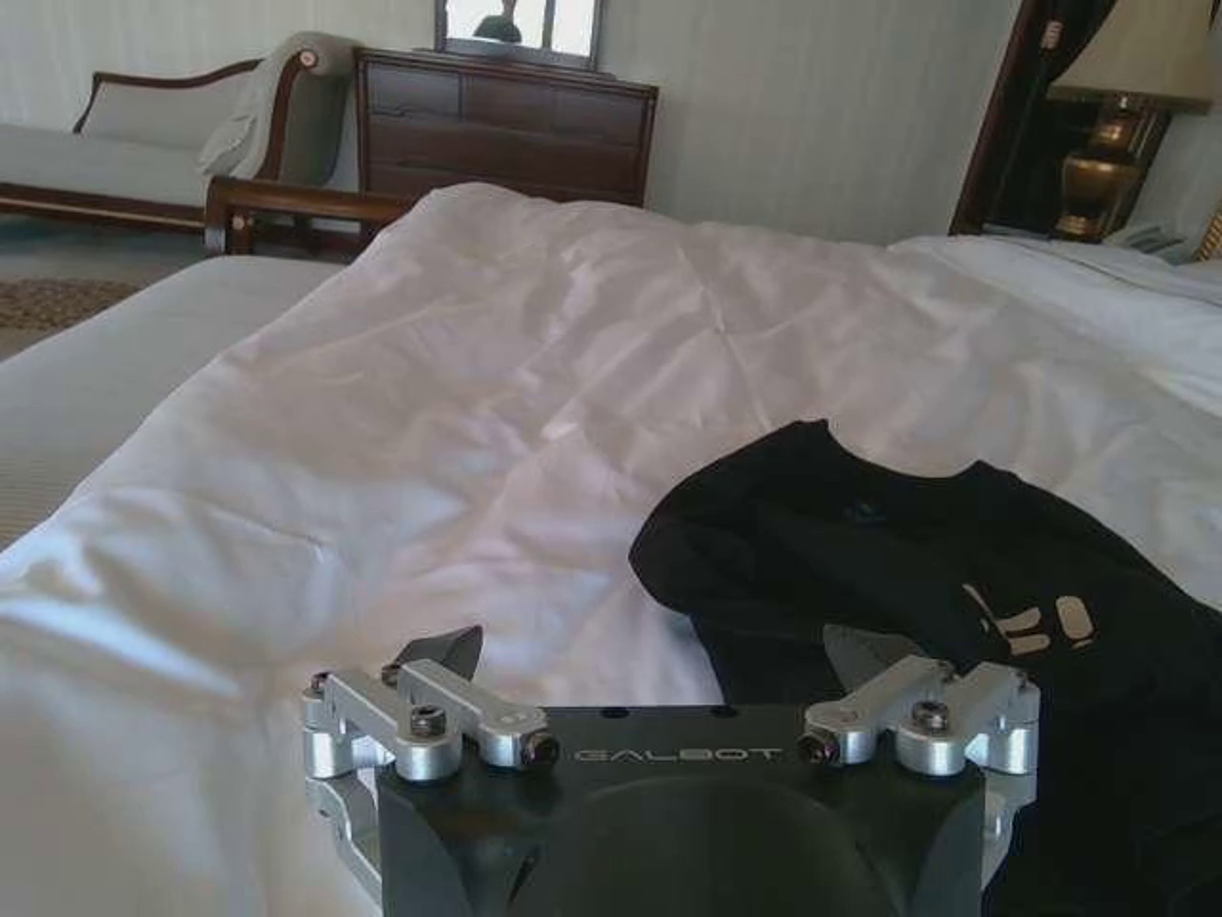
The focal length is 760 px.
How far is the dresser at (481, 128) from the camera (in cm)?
291.2
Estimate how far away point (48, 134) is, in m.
2.996
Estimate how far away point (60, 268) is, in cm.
269.7
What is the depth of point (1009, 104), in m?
3.228
